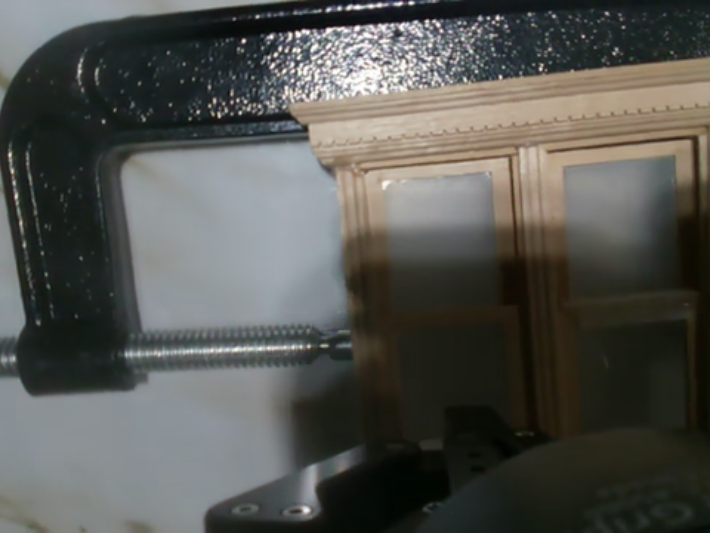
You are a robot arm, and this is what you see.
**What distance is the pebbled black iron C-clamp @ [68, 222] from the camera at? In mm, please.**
Looks like 248 millimeters.

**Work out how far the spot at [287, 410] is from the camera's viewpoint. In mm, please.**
Its depth is about 273 millimeters.

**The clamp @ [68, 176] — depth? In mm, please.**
The camera is 246 millimeters from the clamp @ [68, 176].

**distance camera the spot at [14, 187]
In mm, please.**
I'd estimate 247 millimeters.

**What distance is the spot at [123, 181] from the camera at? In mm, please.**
Around 259 millimeters.

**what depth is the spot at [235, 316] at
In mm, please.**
The camera is 266 millimeters from the spot at [235, 316].

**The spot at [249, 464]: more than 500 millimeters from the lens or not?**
No.

